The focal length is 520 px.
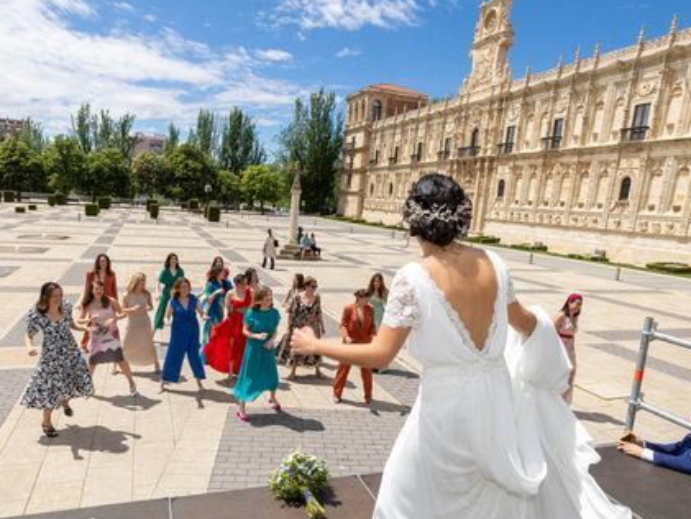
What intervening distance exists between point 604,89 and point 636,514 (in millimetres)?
41172

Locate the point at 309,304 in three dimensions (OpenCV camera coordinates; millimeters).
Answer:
(-561, 703, 7911)

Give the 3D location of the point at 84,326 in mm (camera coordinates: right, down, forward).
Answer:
(-3212, 824, 6267)

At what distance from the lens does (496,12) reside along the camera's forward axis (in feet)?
163

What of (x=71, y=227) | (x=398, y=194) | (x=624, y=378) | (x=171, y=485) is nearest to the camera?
(x=171, y=485)

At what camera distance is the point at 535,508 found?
108 inches

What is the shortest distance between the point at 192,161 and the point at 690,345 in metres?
68.7

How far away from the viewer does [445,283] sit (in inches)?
97.2

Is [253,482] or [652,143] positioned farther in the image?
[652,143]

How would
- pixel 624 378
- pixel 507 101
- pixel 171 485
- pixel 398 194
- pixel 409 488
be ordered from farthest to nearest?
pixel 398 194
pixel 507 101
pixel 624 378
pixel 171 485
pixel 409 488

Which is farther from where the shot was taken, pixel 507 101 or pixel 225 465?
pixel 507 101

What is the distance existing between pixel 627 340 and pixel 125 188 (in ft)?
214

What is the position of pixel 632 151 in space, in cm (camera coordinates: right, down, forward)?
(1914, -705, 3643)

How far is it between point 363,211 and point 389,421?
69261mm

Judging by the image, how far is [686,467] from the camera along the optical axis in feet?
14.7

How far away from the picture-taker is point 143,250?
2259 centimetres

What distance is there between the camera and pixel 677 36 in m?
34.5

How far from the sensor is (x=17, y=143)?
210 feet

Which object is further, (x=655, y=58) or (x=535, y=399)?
(x=655, y=58)

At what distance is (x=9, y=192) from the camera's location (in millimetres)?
55234

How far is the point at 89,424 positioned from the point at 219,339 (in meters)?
2.02

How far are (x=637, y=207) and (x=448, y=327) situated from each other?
3818 cm

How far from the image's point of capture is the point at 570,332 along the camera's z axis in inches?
268
